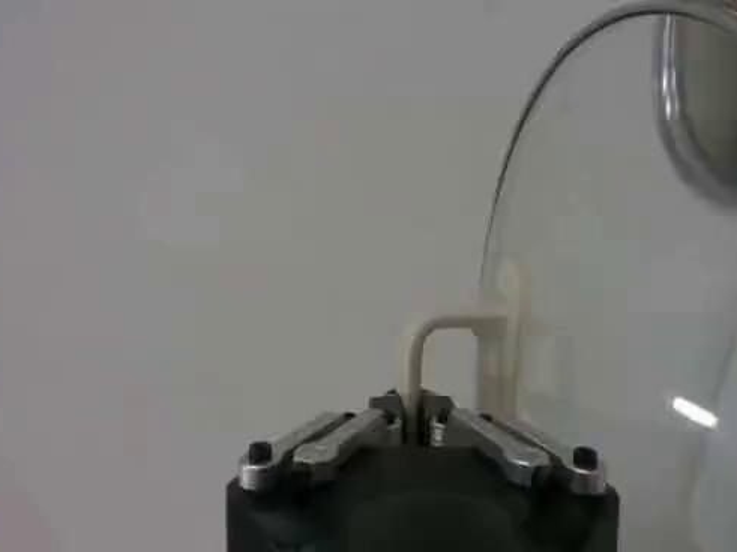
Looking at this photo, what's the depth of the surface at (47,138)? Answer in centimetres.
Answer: 54.7 cm
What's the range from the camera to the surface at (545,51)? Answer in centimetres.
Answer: 47.4 cm
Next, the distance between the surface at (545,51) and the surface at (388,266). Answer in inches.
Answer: 10.6 in
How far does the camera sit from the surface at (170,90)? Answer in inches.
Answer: 20.6 in
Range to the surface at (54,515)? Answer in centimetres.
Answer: 68.4 cm
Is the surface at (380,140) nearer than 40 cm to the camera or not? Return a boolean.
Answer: False
